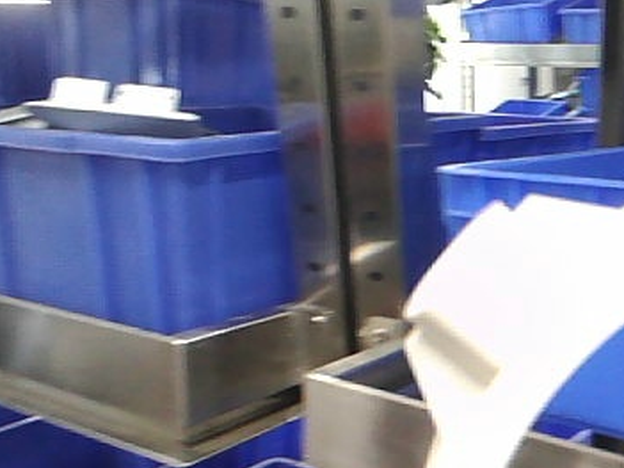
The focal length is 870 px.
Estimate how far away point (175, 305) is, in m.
0.70
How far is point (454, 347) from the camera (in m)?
0.11
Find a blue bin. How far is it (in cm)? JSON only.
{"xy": [159, 234], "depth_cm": 67.7}
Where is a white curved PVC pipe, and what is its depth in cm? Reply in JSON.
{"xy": [541, 278], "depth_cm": 10.2}
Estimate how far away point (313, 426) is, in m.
0.63
